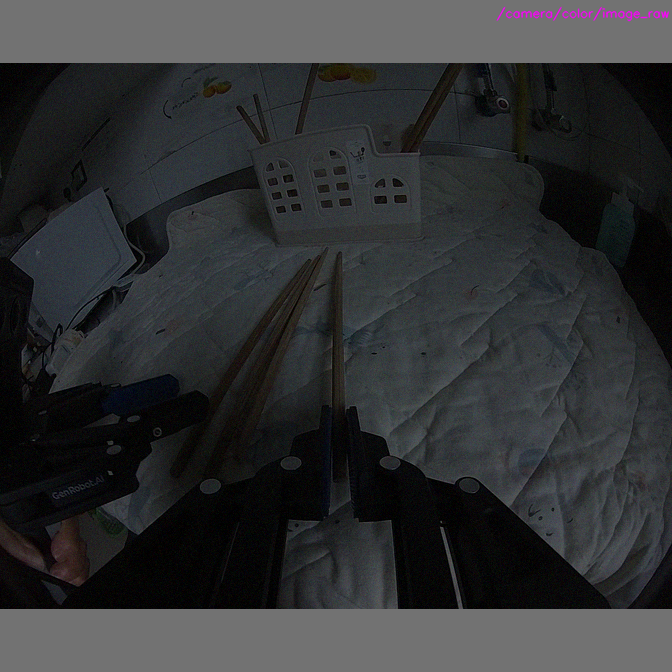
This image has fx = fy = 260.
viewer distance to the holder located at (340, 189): 24.5 cm
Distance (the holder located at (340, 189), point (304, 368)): 20.3 cm
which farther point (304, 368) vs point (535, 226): point (535, 226)
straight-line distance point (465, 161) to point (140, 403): 52.8 cm
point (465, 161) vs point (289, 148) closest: point (289, 148)
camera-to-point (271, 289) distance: 24.8 cm
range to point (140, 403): 13.6 cm
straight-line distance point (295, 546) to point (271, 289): 22.1 cm
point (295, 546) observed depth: 9.6 cm
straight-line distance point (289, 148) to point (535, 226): 37.0 cm
